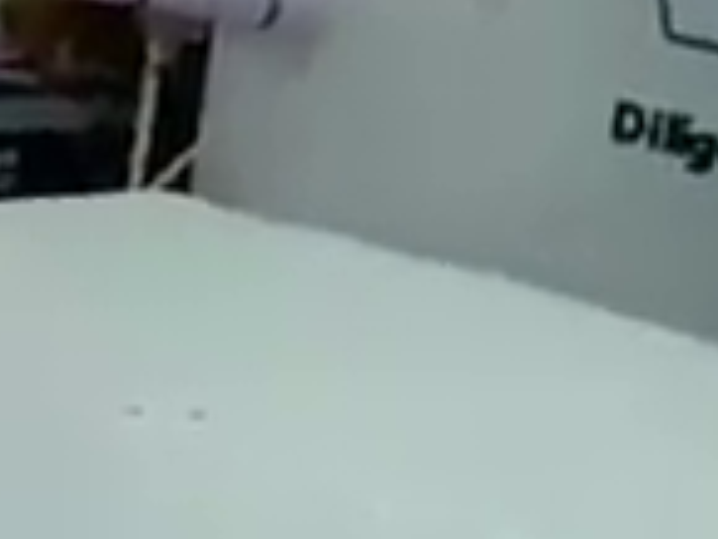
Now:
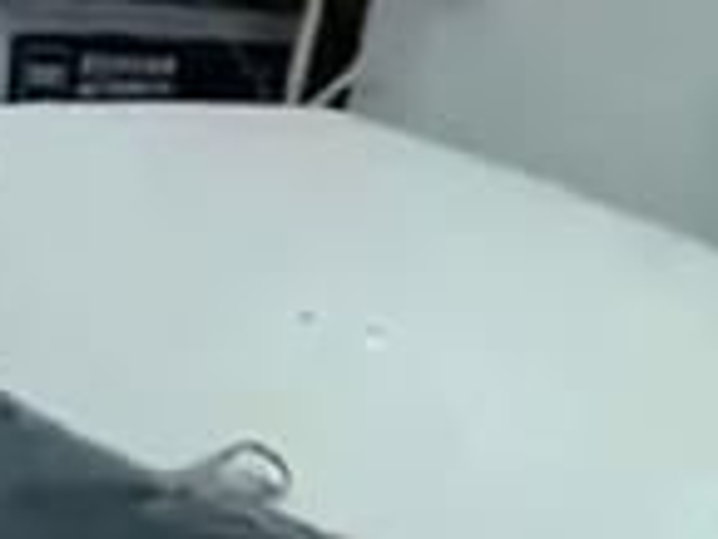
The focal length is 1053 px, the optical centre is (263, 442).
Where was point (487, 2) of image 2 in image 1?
[323, 68]
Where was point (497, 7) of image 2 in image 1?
[333, 71]
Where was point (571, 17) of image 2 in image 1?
[405, 75]
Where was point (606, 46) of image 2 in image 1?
[441, 101]
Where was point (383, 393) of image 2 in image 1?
[212, 479]
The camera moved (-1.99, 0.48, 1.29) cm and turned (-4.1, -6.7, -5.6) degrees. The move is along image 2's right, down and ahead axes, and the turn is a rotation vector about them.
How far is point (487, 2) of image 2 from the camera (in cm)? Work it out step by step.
Match in image 1: (323, 68)
Lens distortion: too large to triangulate
Depth ≈ 259.8 cm
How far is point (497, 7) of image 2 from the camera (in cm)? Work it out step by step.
Match in image 1: (333, 71)
Lens distortion: too large to triangulate
Depth ≈ 259.1 cm
